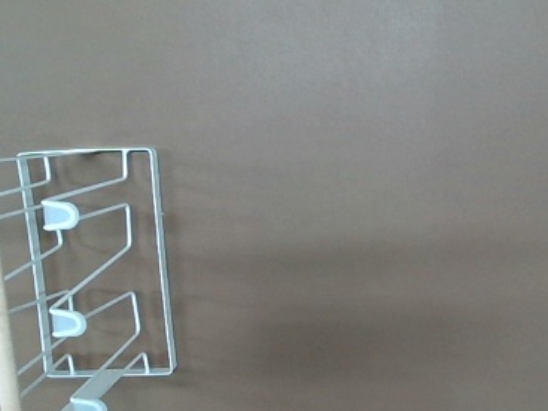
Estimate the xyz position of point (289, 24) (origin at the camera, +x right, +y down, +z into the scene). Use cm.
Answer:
(1.5, -16.4, 52.9)

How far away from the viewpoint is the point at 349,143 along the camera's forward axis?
0.54 metres

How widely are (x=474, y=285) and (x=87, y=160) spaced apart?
1.287 feet

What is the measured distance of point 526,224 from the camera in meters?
0.52

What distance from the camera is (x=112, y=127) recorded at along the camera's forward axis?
0.57 metres

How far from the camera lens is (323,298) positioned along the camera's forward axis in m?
0.56

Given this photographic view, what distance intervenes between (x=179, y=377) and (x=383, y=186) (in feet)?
0.93

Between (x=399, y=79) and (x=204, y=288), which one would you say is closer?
(x=399, y=79)

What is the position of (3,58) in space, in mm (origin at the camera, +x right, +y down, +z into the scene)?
(-252, -137, 574)

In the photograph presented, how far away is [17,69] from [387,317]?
0.43 metres

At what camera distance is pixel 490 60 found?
50.7 cm

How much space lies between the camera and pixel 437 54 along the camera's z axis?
0.51 metres

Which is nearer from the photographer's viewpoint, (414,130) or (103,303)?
(414,130)

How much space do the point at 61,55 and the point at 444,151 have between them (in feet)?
1.21

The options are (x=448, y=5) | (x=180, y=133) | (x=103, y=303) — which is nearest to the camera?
(x=448, y=5)

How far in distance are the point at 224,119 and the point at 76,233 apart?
0.19m

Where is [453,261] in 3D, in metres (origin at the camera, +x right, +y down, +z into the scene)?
(0.173, 0.054, 0.540)

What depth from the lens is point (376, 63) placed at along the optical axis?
20.59 inches

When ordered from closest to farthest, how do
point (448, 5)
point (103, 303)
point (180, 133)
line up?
point (448, 5)
point (180, 133)
point (103, 303)

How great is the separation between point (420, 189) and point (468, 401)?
0.726 ft

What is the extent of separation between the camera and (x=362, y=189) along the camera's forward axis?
1.779 feet

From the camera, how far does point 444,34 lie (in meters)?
0.51

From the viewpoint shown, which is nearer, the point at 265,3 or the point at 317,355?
the point at 265,3
